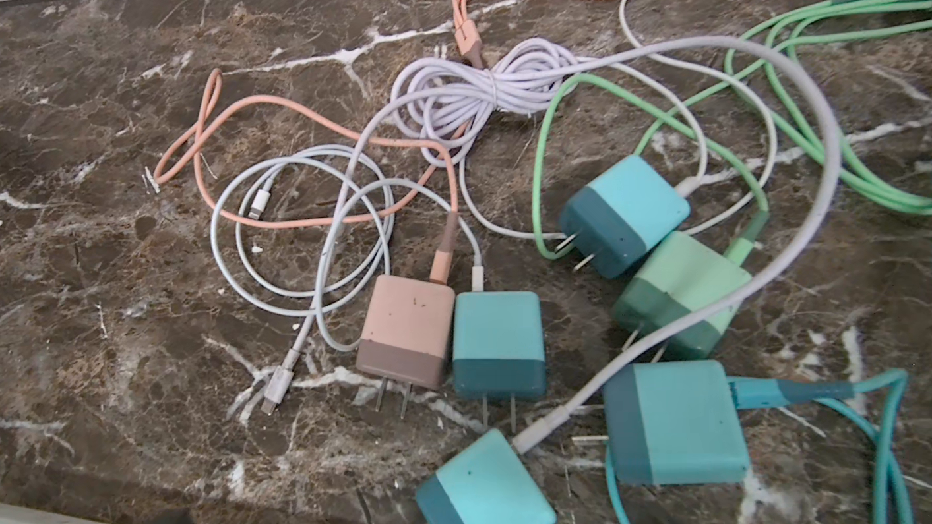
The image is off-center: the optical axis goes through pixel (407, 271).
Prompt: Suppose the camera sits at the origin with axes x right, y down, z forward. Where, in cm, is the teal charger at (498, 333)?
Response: (4.0, 2.5, 20.4)

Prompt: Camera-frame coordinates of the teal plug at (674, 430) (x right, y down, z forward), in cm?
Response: (10.0, 5.5, 16.9)

